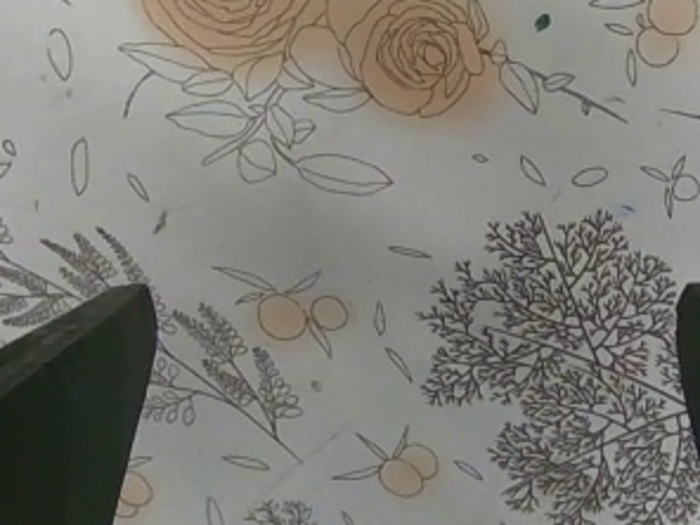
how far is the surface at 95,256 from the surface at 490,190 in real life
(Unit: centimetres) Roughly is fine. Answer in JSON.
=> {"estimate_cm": 9}
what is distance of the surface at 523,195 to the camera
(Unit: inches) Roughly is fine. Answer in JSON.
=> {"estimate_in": 8}
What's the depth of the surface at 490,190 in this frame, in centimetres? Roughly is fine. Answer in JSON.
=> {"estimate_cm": 20}
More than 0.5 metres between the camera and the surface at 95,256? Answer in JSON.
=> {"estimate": false}
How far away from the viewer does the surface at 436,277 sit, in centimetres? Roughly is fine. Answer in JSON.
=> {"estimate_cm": 20}
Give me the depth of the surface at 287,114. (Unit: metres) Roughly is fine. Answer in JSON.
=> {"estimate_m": 0.20}
